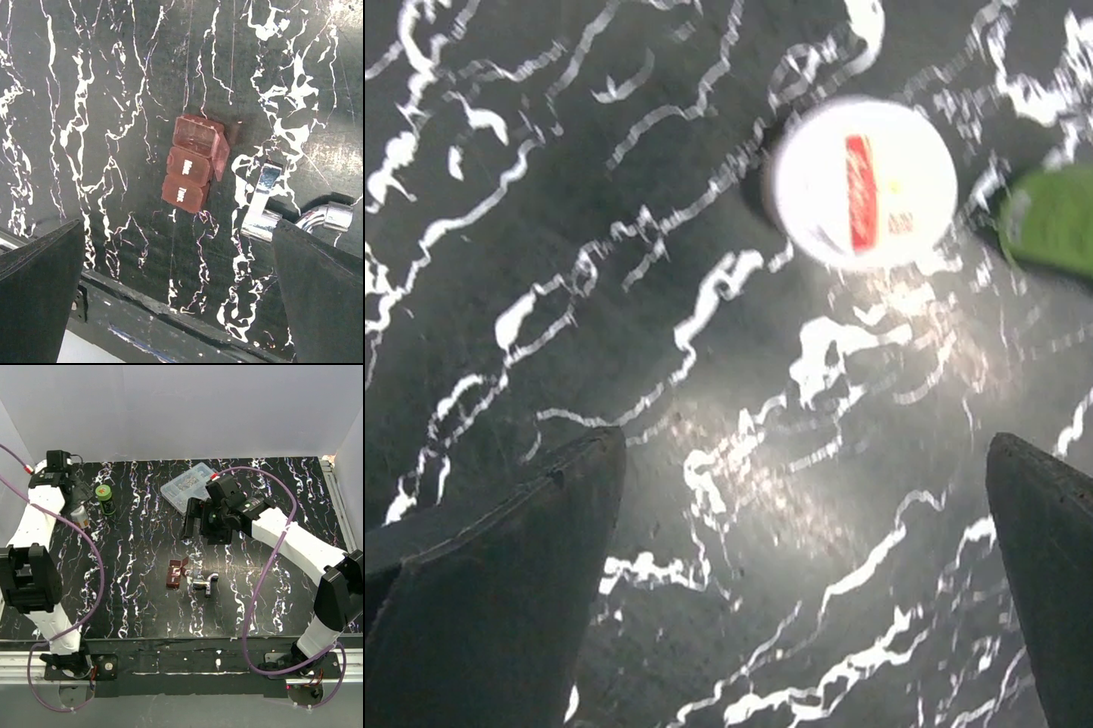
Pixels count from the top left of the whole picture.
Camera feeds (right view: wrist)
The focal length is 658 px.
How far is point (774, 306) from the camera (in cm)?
28.3
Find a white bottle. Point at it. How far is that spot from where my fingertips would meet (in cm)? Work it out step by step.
Where the fingertips would meet: pixel (802, 449), depth: about 14.9 cm
White bottle: pixel (861, 182), depth: about 16.8 cm
Forward = object depth - fingertip depth = 16.8 - 14.9 = 1.9 cm
Right of the fingertips: about 1.5 cm
Down from the fingertips: about -6.6 cm
Straight-line distance = sqrt(forward^2 + right^2 + down^2) = sqrt(1.9^2 + 1.5^2 + (-6.6)^2) = 7.0 cm
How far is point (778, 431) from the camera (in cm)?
29.9
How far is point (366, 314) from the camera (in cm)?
26.2
